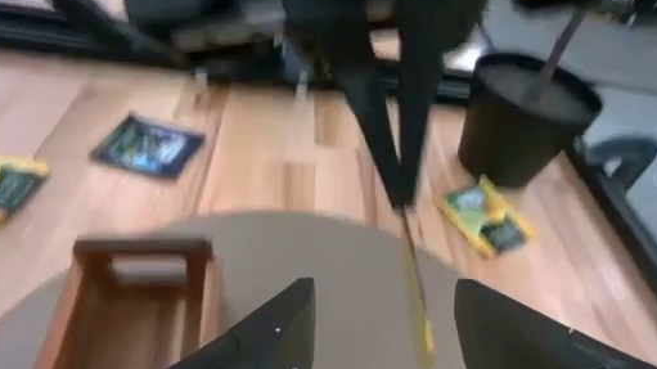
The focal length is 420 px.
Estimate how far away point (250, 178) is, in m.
0.367
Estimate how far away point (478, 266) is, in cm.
34.7
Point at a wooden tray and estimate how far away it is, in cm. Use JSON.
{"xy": [136, 318], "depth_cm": 25.6}
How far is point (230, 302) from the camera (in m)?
0.282
